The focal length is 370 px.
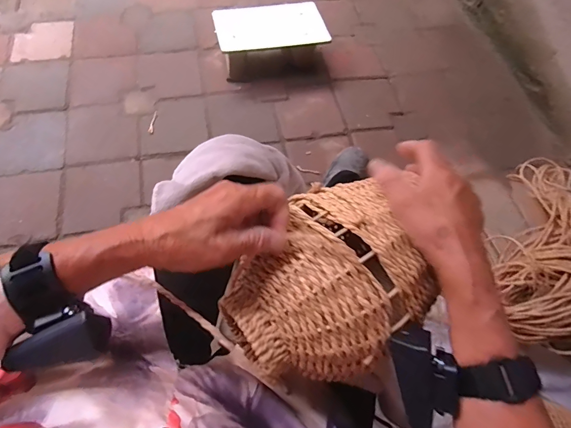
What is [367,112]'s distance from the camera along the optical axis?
1189mm

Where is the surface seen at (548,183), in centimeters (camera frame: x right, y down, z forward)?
(61.6, -7.9, 93.9)

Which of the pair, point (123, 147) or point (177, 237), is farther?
point (123, 147)

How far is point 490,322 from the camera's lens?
0.296 meters

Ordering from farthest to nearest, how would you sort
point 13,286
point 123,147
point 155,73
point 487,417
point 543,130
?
point 543,130 > point 155,73 > point 123,147 > point 487,417 > point 13,286

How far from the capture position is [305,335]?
0.321 meters

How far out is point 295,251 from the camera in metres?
0.327

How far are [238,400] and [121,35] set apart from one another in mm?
1256

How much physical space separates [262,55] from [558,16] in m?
0.898

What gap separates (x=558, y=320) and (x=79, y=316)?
0.891 m

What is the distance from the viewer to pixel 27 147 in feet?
3.155

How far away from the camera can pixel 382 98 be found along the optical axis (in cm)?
122.5

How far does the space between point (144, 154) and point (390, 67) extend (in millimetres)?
877

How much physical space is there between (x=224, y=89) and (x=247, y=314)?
0.949m

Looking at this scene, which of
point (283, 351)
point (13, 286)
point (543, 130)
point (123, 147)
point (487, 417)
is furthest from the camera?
point (543, 130)

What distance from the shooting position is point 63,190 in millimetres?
920

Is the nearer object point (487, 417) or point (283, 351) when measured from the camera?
point (487, 417)

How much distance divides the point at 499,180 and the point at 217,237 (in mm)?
1110

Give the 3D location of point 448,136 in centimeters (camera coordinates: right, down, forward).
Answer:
(50.6, -25.2, 120.7)

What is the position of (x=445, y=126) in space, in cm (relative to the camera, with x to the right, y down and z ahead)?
(50.4, -28.8, 122.1)

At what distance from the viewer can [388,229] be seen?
1.129ft

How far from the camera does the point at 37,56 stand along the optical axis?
1.084m

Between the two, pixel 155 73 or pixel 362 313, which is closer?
pixel 362 313
